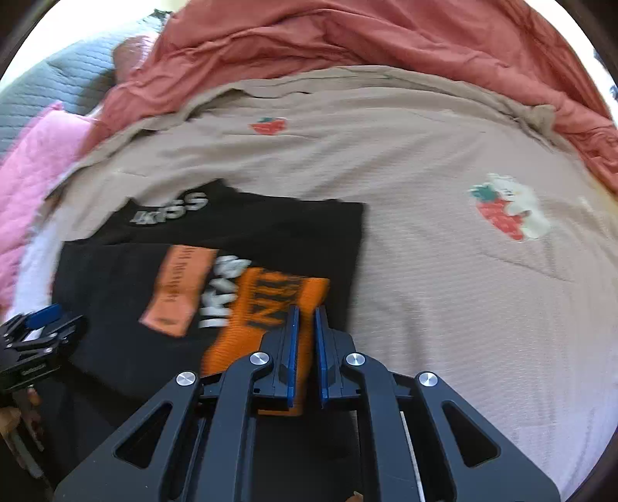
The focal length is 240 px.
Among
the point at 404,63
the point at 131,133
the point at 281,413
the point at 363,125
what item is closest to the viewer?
the point at 281,413

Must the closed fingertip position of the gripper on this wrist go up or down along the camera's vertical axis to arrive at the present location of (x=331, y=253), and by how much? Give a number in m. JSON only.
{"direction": "up", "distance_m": 0.037}

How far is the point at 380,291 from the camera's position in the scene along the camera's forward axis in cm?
15.1

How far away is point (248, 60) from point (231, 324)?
50.5cm

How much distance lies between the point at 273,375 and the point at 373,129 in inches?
10.93

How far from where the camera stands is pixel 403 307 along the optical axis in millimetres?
141

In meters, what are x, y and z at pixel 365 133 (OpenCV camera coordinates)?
(0.069, -0.143, 0.249)

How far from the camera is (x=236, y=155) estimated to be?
257mm

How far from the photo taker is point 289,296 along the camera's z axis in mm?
131

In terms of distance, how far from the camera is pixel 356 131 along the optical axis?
0.252 m

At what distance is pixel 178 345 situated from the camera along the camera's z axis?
0.126 m

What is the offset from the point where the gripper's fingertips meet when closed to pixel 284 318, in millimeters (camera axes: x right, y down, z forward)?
(-14, -1, -3)

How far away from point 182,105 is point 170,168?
0.225 m

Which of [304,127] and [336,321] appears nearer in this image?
[336,321]

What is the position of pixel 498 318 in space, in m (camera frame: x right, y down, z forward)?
(0.131, 0.044, 0.119)

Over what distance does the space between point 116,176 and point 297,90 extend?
1.174 feet

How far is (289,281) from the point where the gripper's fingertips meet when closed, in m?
0.024

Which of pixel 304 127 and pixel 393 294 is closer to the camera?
pixel 393 294

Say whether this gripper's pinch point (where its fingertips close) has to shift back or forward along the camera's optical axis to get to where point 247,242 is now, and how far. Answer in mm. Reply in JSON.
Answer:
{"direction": "forward", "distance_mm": 38}

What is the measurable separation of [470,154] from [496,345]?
21.7 centimetres

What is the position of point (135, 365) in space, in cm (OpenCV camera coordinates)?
(-11.3, 7.3, 11.4)

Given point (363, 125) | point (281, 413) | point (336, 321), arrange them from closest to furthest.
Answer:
point (281, 413)
point (336, 321)
point (363, 125)

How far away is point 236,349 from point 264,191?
148 millimetres

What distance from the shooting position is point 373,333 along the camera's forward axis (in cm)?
13.7

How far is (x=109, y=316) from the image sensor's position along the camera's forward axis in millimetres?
139

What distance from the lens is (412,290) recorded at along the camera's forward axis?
0.477 feet

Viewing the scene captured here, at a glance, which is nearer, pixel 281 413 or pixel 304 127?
pixel 281 413
